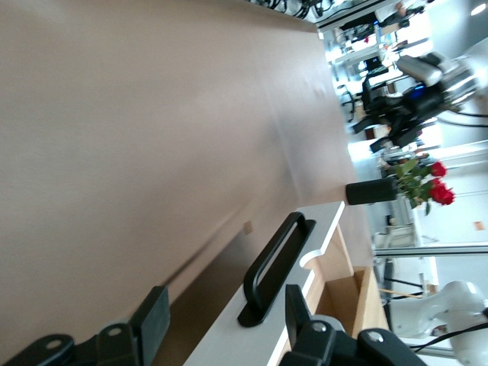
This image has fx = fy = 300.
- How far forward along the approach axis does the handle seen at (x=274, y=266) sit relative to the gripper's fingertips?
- 17.3 centimeters
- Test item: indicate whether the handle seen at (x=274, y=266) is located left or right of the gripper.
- right
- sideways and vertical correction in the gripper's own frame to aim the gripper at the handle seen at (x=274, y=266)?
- right: 4.3 centimeters / down: 4.6 centimeters
